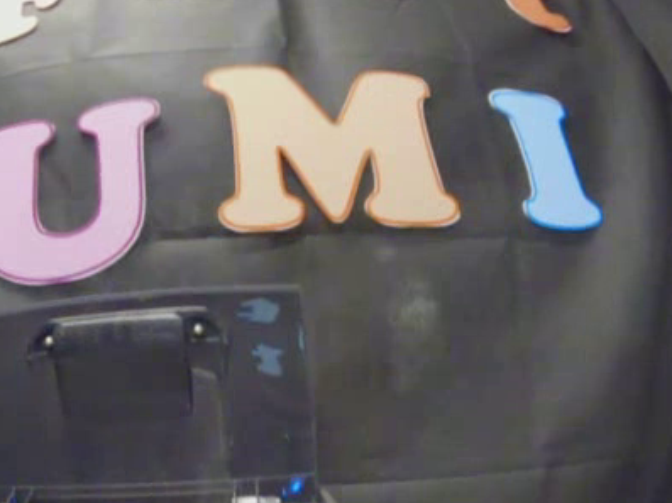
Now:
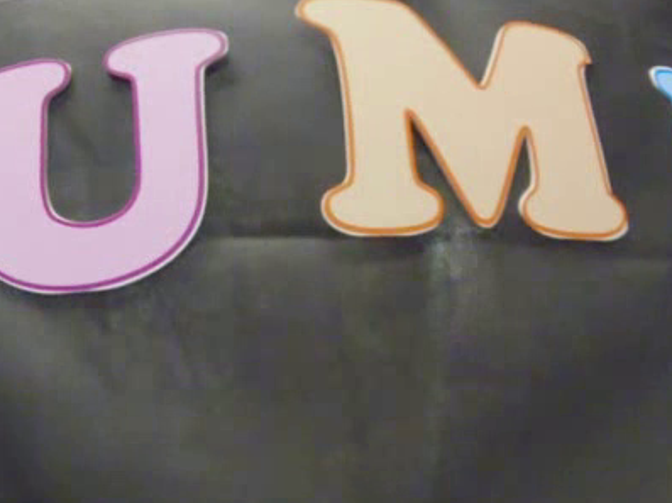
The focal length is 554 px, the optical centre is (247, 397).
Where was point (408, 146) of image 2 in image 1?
[279, 171]
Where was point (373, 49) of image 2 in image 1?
[256, 106]
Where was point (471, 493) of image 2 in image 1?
[347, 417]
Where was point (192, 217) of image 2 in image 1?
[134, 229]
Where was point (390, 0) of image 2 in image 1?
[272, 68]
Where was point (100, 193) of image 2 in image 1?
[73, 215]
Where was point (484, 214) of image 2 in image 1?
[336, 213]
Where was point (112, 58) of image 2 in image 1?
[82, 120]
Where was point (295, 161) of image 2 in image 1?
[204, 186]
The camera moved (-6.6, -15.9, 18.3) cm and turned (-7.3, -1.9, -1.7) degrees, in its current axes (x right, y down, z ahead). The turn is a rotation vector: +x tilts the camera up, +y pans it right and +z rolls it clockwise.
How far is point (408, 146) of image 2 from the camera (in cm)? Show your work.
In image 1: (279, 171)
Lens distortion: too large to triangulate
Depth ≈ 42.2 cm
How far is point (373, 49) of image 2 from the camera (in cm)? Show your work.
In image 1: (256, 106)
Lens distortion: too large to triangulate
Depth ≈ 40.5 cm
